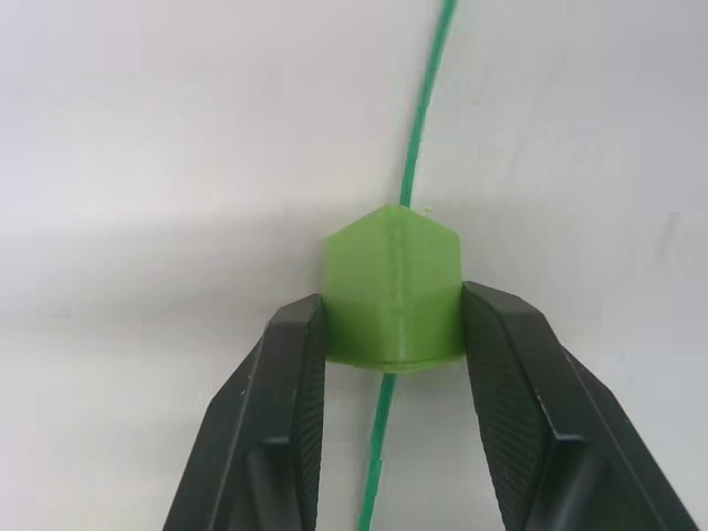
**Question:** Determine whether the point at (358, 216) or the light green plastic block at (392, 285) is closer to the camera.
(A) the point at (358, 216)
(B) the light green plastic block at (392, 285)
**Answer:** (B) the light green plastic block at (392, 285)

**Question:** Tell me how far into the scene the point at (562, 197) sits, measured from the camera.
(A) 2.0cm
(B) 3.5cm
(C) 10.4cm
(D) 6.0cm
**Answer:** (C) 10.4cm

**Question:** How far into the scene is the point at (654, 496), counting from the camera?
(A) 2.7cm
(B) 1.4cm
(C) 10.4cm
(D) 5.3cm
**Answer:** (D) 5.3cm

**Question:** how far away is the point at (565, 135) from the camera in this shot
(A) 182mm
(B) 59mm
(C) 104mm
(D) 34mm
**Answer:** (C) 104mm

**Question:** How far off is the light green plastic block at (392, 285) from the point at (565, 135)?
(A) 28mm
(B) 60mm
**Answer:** (B) 60mm

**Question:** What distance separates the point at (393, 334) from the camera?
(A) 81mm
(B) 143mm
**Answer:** (A) 81mm

